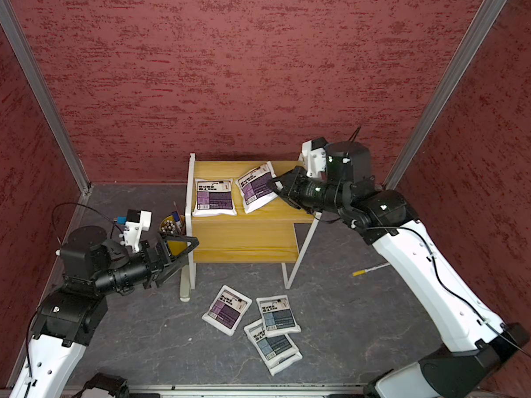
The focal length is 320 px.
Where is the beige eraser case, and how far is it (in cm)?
(185, 279), 93.2 cm
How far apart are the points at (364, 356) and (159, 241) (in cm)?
65.7
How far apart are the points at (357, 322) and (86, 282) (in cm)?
74.8
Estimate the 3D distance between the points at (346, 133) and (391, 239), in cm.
71.5
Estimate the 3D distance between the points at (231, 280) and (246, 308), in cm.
10.5
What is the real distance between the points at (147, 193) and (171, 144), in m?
0.216
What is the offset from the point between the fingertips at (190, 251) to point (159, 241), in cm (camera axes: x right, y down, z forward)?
-4.4, -2.6, -8.7
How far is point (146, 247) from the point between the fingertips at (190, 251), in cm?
10.4
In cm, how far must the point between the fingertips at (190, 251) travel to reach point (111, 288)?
16.3
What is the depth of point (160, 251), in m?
0.537
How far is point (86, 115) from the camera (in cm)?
104.0
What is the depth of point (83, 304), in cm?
47.5
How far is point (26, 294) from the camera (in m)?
0.916
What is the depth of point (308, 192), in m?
0.598
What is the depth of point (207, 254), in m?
0.844
